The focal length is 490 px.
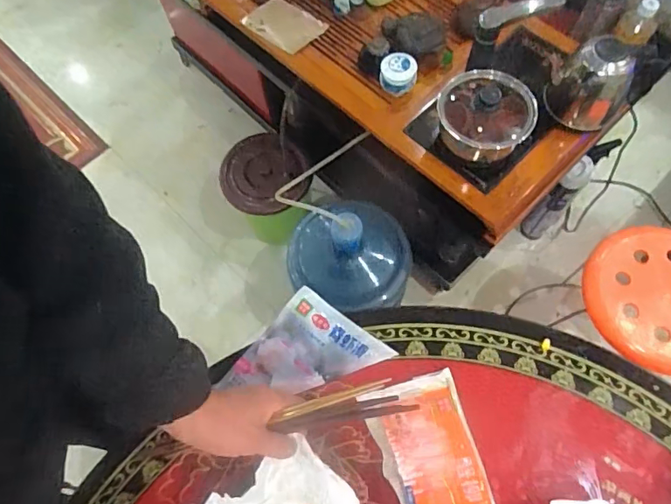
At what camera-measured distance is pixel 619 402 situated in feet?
1.857

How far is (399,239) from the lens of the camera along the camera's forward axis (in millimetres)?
1040

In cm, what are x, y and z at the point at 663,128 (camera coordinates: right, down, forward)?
(94.6, -35.6, 142.7)

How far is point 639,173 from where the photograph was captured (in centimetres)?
138.9

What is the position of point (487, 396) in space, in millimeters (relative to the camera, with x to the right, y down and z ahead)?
(179, 171, 585)

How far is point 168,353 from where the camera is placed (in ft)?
1.349

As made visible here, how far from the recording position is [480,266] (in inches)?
52.53

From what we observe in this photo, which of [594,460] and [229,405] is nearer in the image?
[229,405]

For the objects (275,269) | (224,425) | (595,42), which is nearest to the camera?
(224,425)

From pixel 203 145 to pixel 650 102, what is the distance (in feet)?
4.447

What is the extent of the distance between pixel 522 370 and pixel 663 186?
1.004 metres

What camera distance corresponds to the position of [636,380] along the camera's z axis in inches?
22.61

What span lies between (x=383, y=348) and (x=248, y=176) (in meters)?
0.675

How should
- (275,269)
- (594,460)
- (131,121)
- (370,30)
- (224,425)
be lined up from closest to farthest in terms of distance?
1. (224,425)
2. (594,460)
3. (370,30)
4. (275,269)
5. (131,121)

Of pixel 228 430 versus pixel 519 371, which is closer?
pixel 228 430

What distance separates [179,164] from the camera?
147.9 centimetres

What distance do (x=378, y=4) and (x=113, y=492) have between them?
995 mm

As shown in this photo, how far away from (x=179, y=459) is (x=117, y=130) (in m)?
1.270

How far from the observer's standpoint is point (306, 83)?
0.998m

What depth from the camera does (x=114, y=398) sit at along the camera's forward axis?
408mm

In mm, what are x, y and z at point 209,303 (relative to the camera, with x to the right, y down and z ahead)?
(-303, 123, 1187)

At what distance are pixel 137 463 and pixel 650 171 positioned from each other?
146.5cm

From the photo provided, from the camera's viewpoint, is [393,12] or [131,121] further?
[131,121]
